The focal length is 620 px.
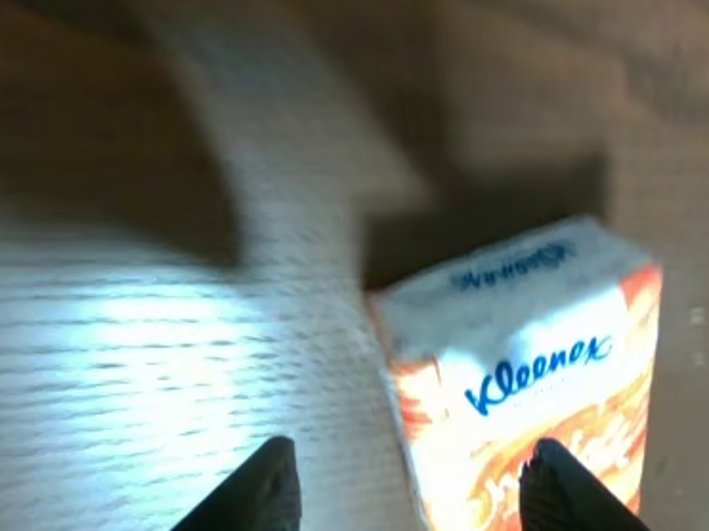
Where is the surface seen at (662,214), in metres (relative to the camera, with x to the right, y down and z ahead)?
(0.071, -0.012, 0.138)

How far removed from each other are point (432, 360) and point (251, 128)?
47mm

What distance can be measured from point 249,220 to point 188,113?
2.1 cm

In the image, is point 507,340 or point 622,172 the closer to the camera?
point 507,340

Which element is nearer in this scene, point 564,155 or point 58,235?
point 58,235

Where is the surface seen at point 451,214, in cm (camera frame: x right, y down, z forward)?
(1.9, -1.0, 11.9)

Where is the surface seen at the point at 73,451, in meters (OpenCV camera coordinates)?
(-0.051, 0.034, 0.118)

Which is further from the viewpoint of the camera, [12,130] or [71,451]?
[71,451]

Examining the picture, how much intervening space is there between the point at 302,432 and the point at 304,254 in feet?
0.14

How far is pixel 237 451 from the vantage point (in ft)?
0.43

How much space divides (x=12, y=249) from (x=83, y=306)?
14mm

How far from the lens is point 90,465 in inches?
4.76

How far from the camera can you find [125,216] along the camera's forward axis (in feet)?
0.33

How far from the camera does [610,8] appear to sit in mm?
108

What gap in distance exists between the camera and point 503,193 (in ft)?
0.40

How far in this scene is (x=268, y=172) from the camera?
104 millimetres

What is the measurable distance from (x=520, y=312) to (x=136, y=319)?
6.6 cm

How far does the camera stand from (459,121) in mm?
110

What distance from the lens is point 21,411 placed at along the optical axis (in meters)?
0.11

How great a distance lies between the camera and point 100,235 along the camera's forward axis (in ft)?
0.33
